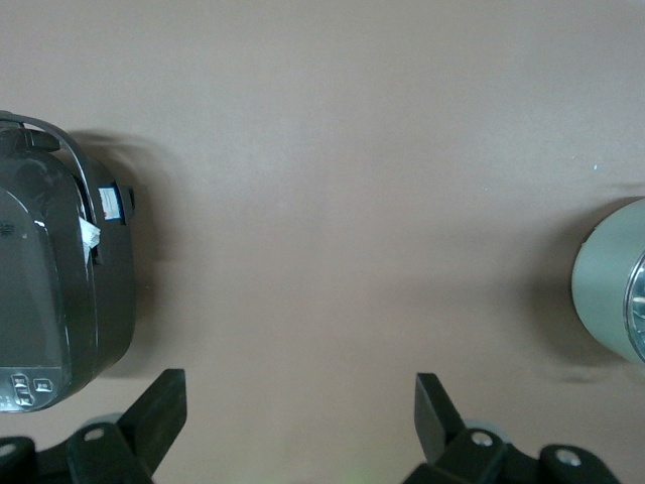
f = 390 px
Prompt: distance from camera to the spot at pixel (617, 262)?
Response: Close to 49.8 cm.

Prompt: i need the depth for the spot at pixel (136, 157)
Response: Somewhere near 62.6 cm.

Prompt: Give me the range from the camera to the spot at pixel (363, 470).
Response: Roughly 68.6 cm.

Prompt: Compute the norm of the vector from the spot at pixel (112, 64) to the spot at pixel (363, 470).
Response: Best guess: 79.4 cm.

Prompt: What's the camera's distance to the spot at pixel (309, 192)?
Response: 61.5 cm or so.

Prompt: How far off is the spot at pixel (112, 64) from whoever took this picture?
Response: Looks like 60.5 cm.

